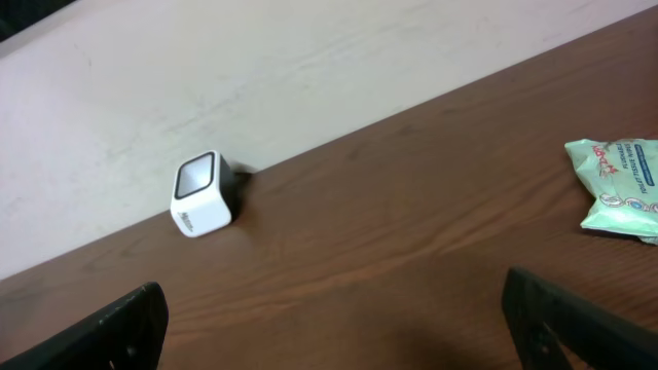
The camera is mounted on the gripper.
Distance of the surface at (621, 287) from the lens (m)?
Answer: about 0.226 metres
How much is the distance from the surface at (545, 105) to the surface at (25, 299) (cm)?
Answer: about 90.7 centimetres
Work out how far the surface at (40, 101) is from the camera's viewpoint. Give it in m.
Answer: about 0.573 metres
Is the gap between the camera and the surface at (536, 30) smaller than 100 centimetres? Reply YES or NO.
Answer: YES
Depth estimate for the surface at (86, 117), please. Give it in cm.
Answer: about 58.8 centimetres
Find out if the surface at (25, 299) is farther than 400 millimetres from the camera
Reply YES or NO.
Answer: YES
